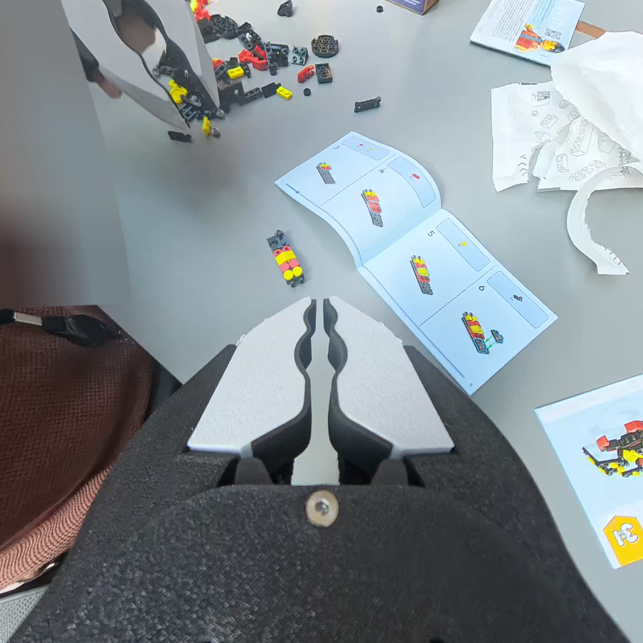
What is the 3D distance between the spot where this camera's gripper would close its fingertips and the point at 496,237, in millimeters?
200

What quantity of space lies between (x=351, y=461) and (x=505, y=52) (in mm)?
469

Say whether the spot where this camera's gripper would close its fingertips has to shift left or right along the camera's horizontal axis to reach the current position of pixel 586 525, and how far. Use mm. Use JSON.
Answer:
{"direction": "right", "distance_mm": 180}

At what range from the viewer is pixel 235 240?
0.811ft

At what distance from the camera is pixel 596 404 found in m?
0.203

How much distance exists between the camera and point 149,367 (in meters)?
0.286

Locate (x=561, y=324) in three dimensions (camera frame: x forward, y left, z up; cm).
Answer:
(22.1, -19.7, -0.3)

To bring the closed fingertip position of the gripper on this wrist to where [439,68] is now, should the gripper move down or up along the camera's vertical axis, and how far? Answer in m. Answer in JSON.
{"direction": "up", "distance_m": 0.276}

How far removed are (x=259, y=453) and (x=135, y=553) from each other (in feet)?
0.086

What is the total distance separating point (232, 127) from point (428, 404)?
13.12 inches

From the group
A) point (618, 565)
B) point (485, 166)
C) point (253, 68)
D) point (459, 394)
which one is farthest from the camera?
point (253, 68)

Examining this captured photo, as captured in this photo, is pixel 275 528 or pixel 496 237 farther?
pixel 496 237

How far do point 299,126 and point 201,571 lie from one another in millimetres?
344

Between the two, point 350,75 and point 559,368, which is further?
point 350,75

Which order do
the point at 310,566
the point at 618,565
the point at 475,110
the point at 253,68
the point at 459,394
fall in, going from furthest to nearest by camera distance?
the point at 253,68 > the point at 475,110 > the point at 618,565 > the point at 459,394 > the point at 310,566

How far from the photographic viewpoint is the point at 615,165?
23.9 centimetres

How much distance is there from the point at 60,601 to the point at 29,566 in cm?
35.1

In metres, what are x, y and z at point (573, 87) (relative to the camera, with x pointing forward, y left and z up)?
(0.233, -0.218, 0.202)

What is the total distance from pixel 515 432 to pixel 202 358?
0.246 metres

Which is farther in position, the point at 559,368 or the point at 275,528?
the point at 559,368

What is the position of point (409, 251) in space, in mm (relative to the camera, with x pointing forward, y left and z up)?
(239, -78, 62)

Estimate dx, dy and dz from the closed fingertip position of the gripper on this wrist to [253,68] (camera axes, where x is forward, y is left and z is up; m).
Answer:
(0.166, 0.077, 0.280)

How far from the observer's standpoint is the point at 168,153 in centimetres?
27.6

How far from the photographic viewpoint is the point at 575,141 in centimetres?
23.8

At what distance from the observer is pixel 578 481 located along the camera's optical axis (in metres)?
0.190

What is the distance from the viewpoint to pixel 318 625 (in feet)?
0.123

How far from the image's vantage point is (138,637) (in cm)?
3.6
